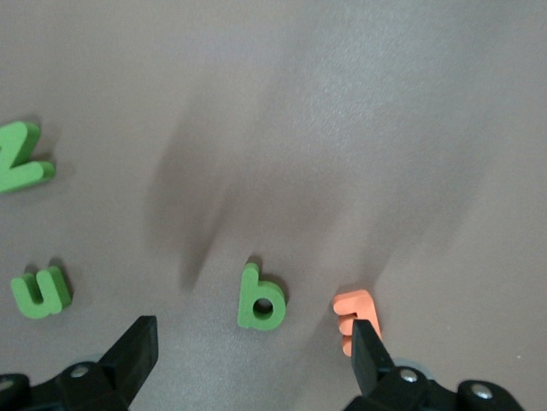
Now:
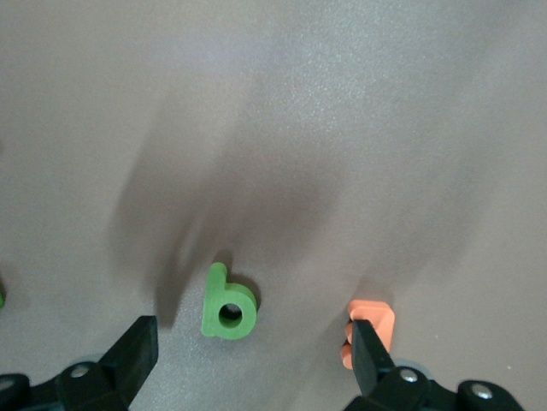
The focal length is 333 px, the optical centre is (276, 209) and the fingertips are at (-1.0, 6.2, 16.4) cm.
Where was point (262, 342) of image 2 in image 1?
[290, 334]
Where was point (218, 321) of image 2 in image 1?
[252, 314]
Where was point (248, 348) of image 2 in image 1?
[278, 339]
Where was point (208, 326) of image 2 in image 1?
[244, 319]
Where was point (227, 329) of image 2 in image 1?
[260, 321]
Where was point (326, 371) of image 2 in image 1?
[331, 360]
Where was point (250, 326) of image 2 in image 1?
[279, 319]
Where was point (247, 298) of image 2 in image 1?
[277, 293]
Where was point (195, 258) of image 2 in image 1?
[225, 252]
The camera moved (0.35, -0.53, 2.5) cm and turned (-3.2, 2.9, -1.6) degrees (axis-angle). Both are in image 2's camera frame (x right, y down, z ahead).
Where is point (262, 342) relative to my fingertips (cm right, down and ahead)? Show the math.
In image 1: (290, 334)
Lens distortion: small
With the camera's turn undone = (290, 334) rotated by (3.2, -2.9, 1.6) degrees = (270, 313)
Disparity in y = 313 - 342 = -29 px
Pixels from centre = 313 - 209 = 104 px
Depth = (focal length * move down - pixels from centre * move ahead) / disparity = (333 * (-0.53) - 104 * 2.5) / (-29) = (-176.49 - 260) / (-29) = -436.49 / (-29) = 15.1 cm
Right of the camera = (x - centre x) * depth / focal length = (262 - 276) * 15.1 / 333 = -0.6 cm
Down from the camera = (y - centre y) * depth / focal length = (342 - 209) * 15.1 / 333 = 6.0 cm
From the fingertips = (right, down, depth) - fingertips = (-0.6, 6.0, 15.1) - (-1.0, 6.2, 16.4) = (0.4, -0.2, -1.3) cm
Would the fingertips close on that exact spot? yes
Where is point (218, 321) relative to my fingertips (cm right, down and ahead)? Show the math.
In image 1: (252, 314)
Lens distortion: small
With the camera's turn undone = (252, 314) rotated by (3.2, -2.9, 1.6) degrees = (233, 293)
Disparity in y = 293 - 321 = -28 px
Pixels from centre = 293 - 209 = 84 px
Depth = (focal length * move down - pixels from centre * move ahead) / disparity = (333 * (-0.53) - 84 * 2.5) / (-28) = (-176.49 - 210) / (-28) = -386.49 / (-28) = 13.8 cm
Right of the camera = (x - centre x) * depth / focal length = (218 - 276) * 13.8 / 333 = -2.4 cm
Down from the camera = (y - centre y) * depth / focal length = (321 - 209) * 13.8 / 333 = 4.6 cm
From the fingertips = (right, down, depth) - fingertips = (-2.4, 4.6, 13.8) - (-1.0, 6.2, 16.4) = (-1.4, -1.6, -2.6) cm
Would the fingertips close on that exact spot? maybe
